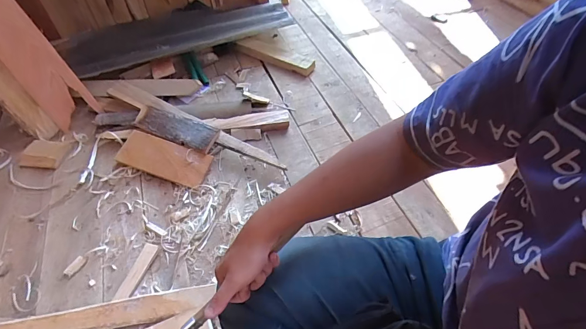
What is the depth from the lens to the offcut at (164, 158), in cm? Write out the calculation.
Edges: (122, 144), (207, 173)
Actual size across the line of sight ≈ 22.5 cm
Size in the image = sqrt((207 - 122)^2 + (173 - 144)^2) = 90 px
Focal length ≈ 340 px
Depth = focal length * actual size / size in the image = 340 * 22.5 / 90 = 85.0 cm
